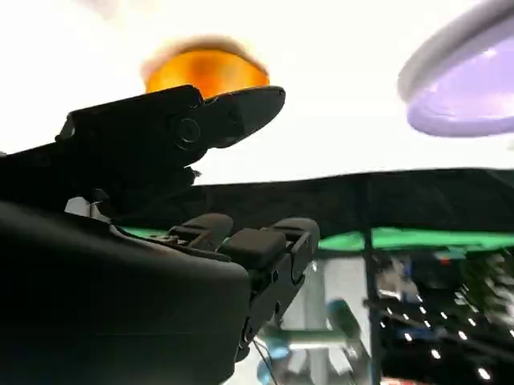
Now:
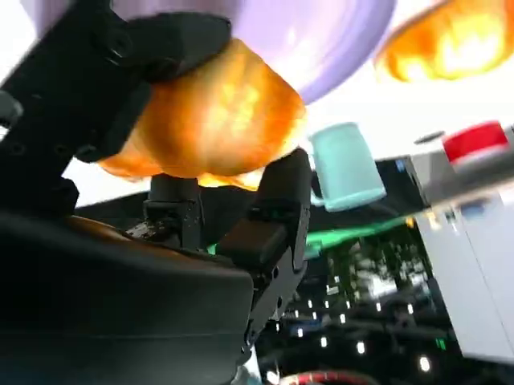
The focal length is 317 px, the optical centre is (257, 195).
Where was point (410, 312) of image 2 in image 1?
out of view
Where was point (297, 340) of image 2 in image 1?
[404, 344]
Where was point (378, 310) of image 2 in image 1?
[512, 337]
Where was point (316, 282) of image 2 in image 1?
[436, 289]
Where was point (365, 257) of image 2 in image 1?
[506, 272]
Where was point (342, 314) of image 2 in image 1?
[461, 331]
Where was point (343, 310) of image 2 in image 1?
[465, 326]
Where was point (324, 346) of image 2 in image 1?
[434, 359]
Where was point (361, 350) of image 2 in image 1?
[483, 377]
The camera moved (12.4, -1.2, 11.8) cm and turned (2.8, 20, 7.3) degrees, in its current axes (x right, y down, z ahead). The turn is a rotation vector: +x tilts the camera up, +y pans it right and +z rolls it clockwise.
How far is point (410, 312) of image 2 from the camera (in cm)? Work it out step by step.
Match in image 1: out of view, so can't triangulate
Estimated depth ≈ 414.0 cm
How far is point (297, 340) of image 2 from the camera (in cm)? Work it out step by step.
Match in image 1: (404, 344)
Lens distortion: small
With the camera's turn undone = (404, 344) rotated by (-2.8, -20, -7.3) degrees = (303, 336)
Shift in x = 303 - 297 = 6 px, too small to triangulate
Estimated depth ≈ 447.8 cm
